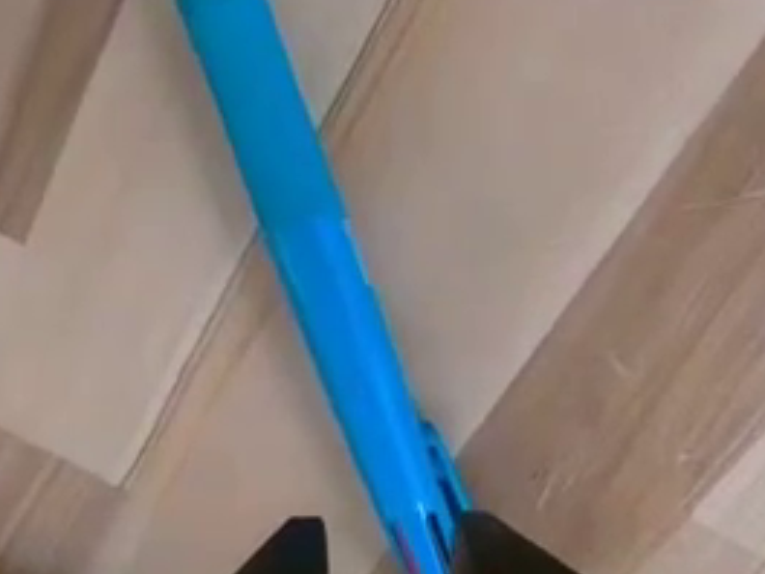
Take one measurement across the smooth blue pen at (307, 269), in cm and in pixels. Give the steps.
Actual span ≈ 1.4 cm
Edge pixels: (278, 281), (358, 249)
Apparent span = √((358 − 278)² + (281 − 249)²) = 86 px
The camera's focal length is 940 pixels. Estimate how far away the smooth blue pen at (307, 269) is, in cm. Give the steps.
Depth = focal length × actual span / apparent span = 940 × 1.4 / 86 = 15.3 cm
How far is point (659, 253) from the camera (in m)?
0.155
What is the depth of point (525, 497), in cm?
17.9
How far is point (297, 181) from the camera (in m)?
0.146
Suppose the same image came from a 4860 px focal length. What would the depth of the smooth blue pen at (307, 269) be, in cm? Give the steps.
Depth = focal length × actual span / apparent span = 4860 × 1.4 / 86 = 79.1 cm
